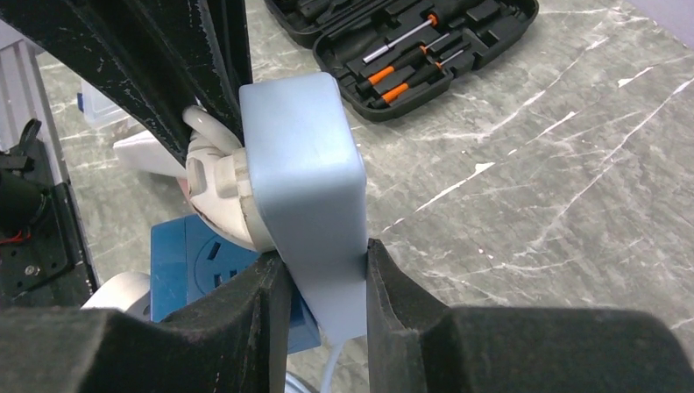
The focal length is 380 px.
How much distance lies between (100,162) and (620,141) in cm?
60.2

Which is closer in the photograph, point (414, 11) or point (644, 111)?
point (644, 111)

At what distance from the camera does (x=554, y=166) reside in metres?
0.40

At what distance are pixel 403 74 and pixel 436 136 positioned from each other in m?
0.08

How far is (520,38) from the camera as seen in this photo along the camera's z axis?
46.6cm

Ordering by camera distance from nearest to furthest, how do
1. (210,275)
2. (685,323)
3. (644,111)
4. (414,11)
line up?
1. (210,275)
2. (685,323)
3. (644,111)
4. (414,11)

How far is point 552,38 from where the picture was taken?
460 mm

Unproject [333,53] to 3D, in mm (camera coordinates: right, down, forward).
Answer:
(-17, -178, 476)

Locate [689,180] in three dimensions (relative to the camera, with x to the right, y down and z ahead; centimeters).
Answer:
(34.0, -1.6, 37.5)

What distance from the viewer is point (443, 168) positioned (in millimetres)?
411

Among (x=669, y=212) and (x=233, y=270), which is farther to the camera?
(x=669, y=212)

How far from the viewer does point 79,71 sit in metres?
0.10

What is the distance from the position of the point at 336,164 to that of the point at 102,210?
0.46 m

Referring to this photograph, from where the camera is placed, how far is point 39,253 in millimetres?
422

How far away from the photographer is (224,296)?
8.6 centimetres

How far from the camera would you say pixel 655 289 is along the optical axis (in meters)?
0.34

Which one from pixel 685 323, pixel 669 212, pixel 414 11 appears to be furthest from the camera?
pixel 414 11

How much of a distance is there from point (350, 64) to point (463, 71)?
134 mm

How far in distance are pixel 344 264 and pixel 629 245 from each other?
0.36 meters

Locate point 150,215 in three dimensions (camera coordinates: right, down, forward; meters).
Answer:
(-0.226, 0.022, 0.433)

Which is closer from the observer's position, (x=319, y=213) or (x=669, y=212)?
(x=319, y=213)

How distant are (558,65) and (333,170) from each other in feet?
1.51

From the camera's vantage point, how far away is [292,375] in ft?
1.14
